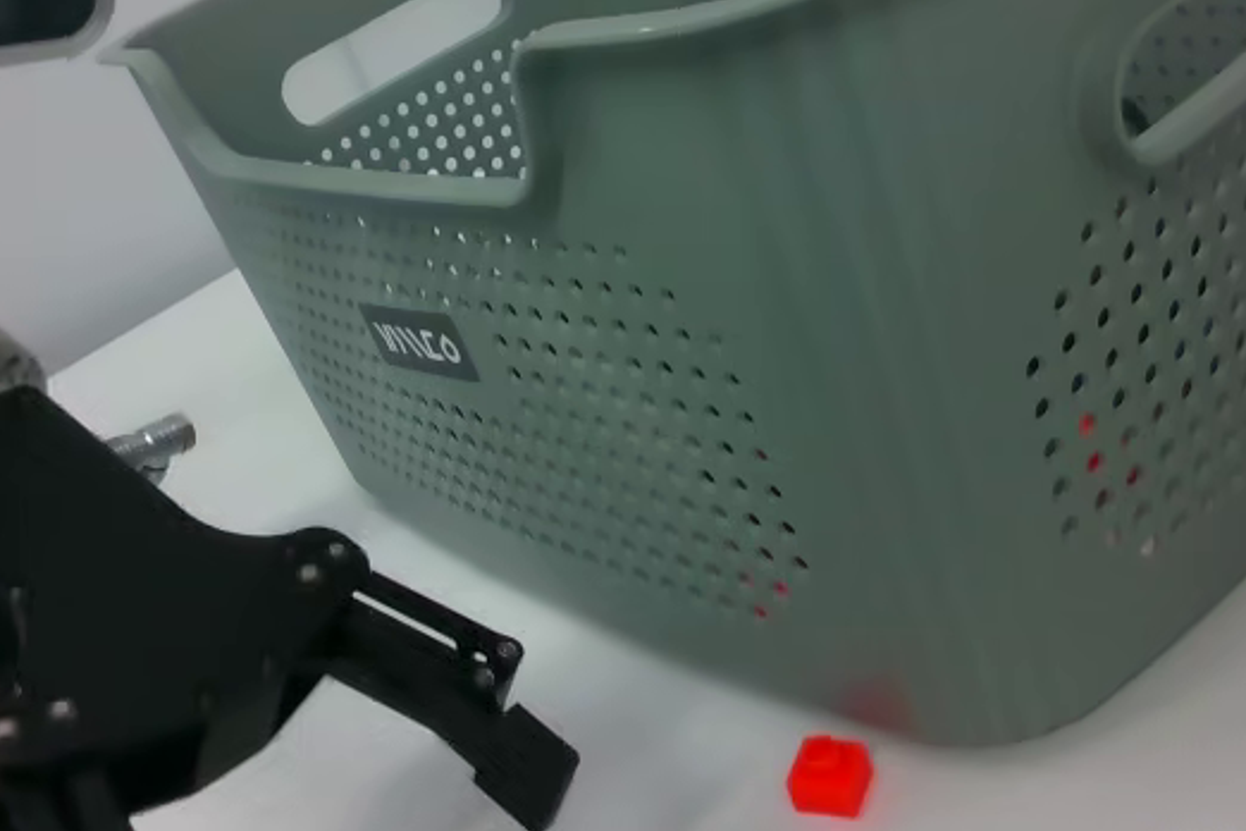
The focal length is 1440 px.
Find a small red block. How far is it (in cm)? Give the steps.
Pixel: (829, 774)
Edge pixels: (792, 770), (870, 783)
Size in the image = √((870 − 792)² + (783 − 770)²) = 79 px
Real size ≈ 1.8 cm
Distance from the camera = focal length × real size ÷ size in the image = 1440 × 1.8 ÷ 79 = 32.8 cm
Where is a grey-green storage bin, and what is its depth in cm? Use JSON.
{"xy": [824, 333], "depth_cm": 29.2}
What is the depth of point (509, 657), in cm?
32.3
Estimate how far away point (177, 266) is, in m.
0.919
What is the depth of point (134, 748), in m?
0.262
